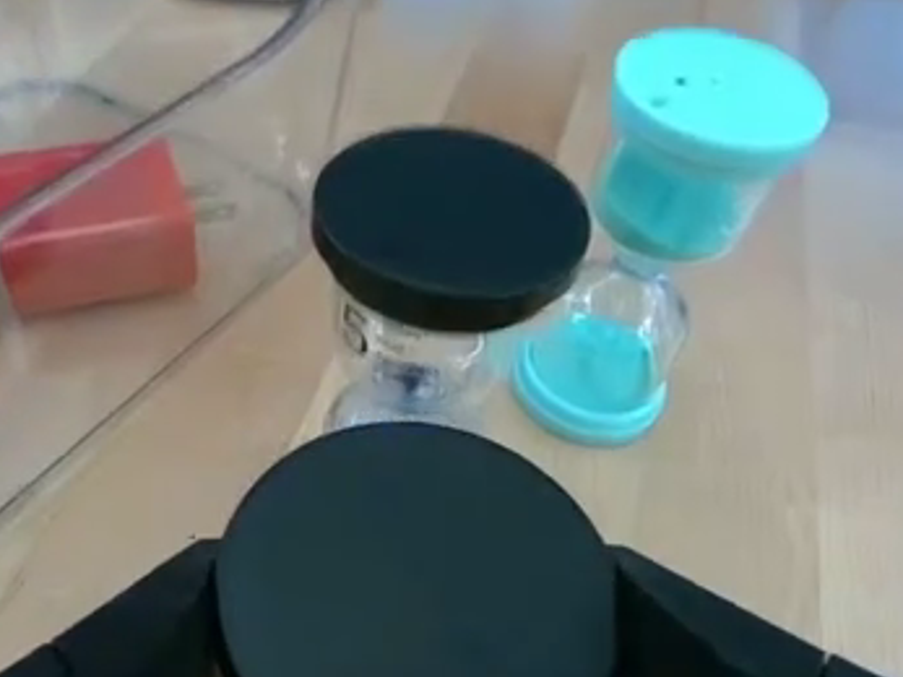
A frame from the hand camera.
The breadth of the black cap near (451, 214) is about 4.5 cm.
In this image, the depth of the black cap near (451, 214) is roughly 13.8 cm.
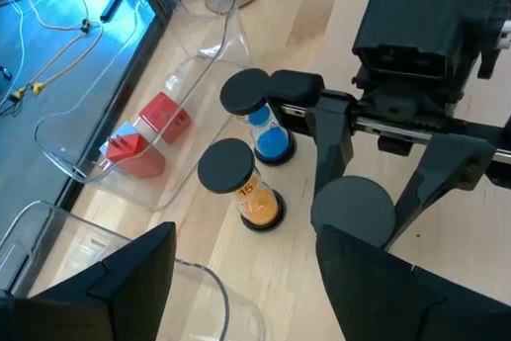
The breadth of the red block near (160, 109) is about 4.4 cm.
In this image, the depth of the black cap near (226, 162) is roughly 24.8 cm.
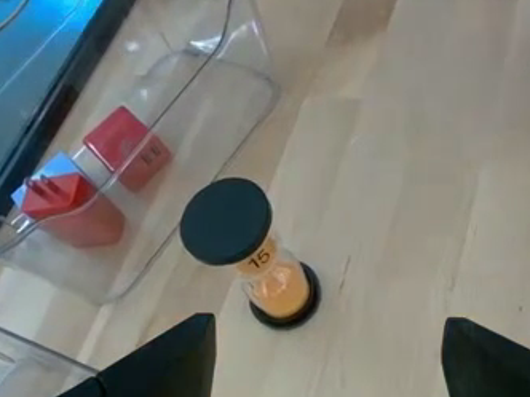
In this image, the depth of the orange-sand hourglass near (227, 233) is roughly 24.5 cm.
